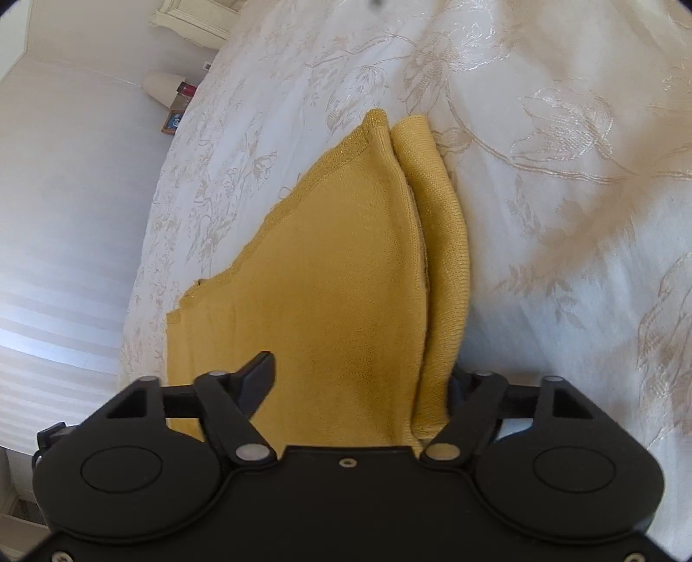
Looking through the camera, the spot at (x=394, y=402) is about 12.9 centimeters away.
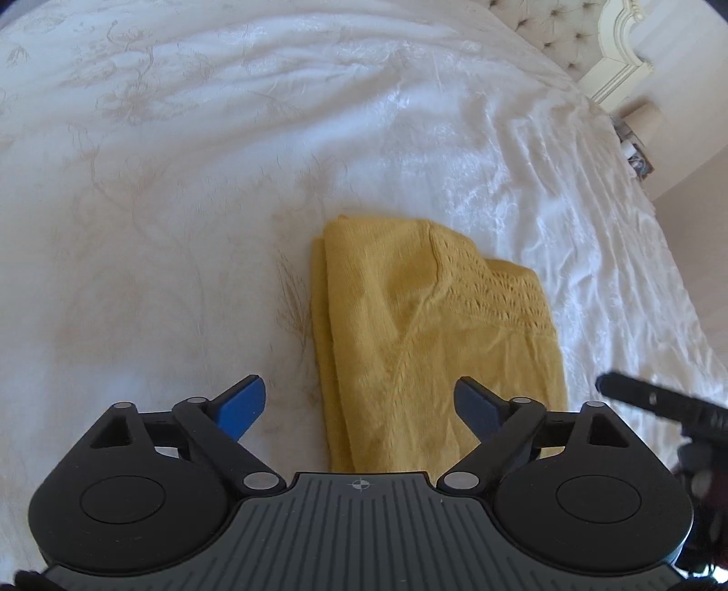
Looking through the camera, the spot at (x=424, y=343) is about 22.5 centimeters away.
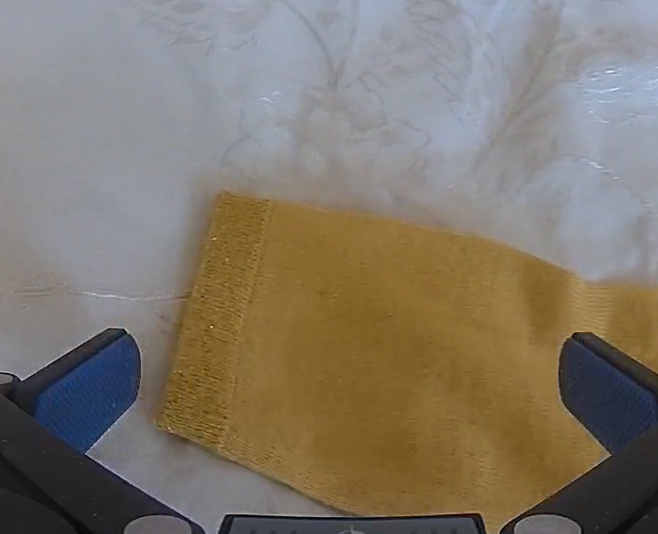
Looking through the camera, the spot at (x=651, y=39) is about 25.3 centimeters away.
